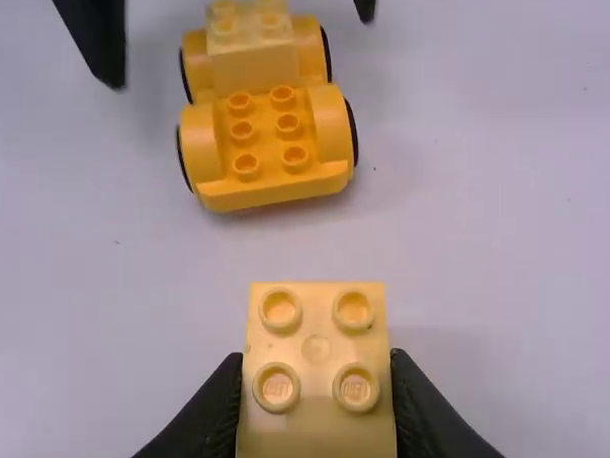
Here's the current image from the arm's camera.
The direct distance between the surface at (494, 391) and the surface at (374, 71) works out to 14.9 centimetres.
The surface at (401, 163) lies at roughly 15.9 centimetres from the camera.
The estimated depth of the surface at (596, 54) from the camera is 18.8 centimetres.
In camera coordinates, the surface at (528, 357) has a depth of 11.5 centimetres.
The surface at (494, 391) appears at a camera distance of 11.0 centimetres.
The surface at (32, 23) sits 23.7 centimetres from the camera.
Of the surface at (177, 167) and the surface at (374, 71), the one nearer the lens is the surface at (177, 167).
